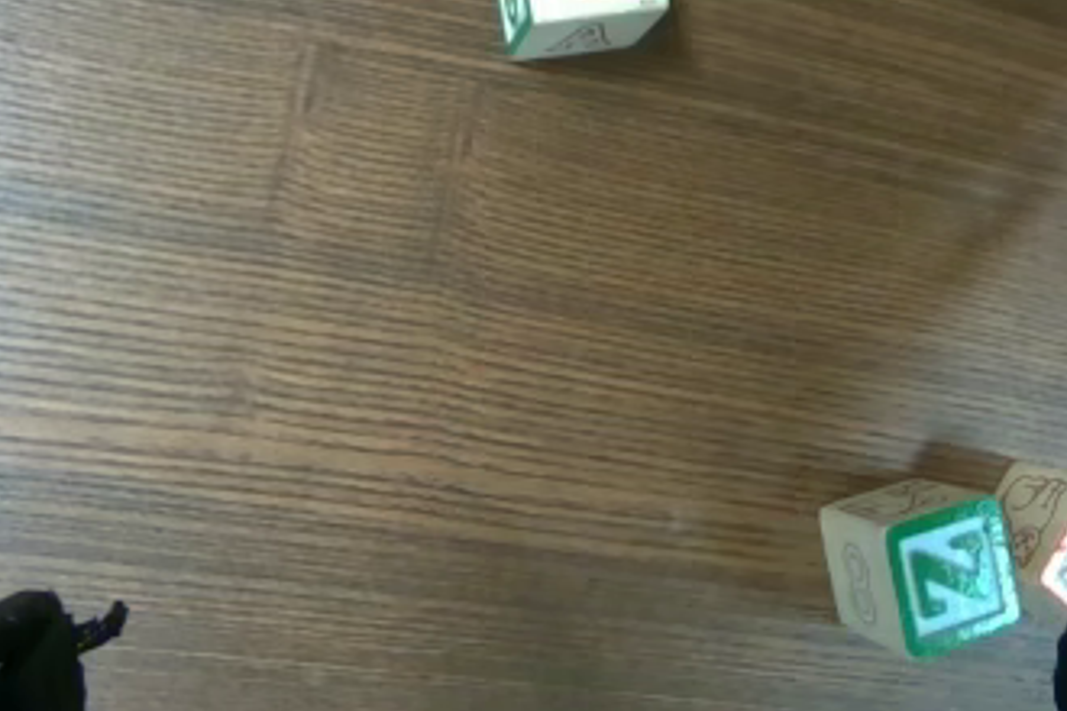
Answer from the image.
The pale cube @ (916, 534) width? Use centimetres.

3.9 centimetres

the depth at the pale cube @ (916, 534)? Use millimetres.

228 millimetres

